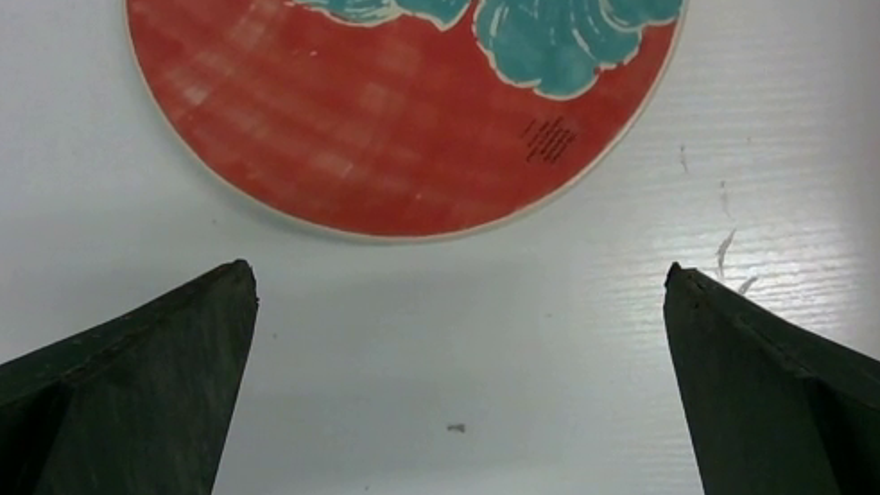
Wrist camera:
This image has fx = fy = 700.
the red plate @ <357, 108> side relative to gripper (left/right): Left.
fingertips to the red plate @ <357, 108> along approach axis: 12.1 centimeters.
